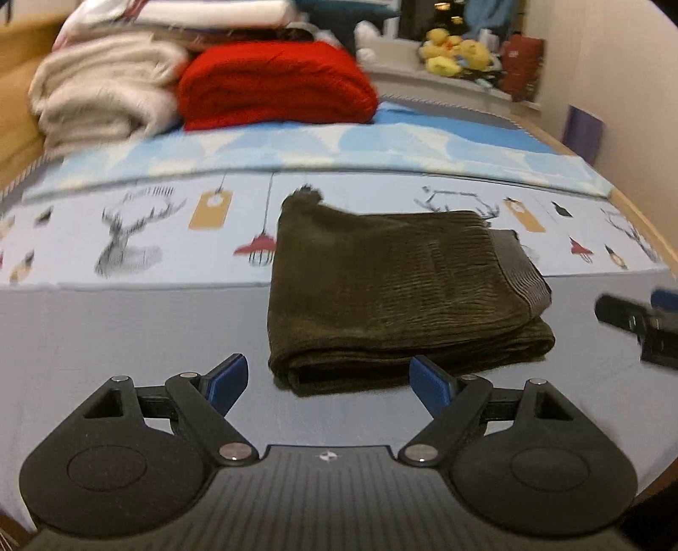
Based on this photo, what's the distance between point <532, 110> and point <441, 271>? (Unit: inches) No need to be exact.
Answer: roughly 59 in
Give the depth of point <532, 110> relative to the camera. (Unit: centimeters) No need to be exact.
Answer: I'd estimate 117 cm.
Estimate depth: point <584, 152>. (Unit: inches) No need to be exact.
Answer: It's 40 in away.
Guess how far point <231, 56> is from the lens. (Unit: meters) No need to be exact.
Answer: Somewhere near 0.63 m.
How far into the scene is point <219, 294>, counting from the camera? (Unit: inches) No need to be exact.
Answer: That's 14 in.
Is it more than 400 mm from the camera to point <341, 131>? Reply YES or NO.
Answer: YES.
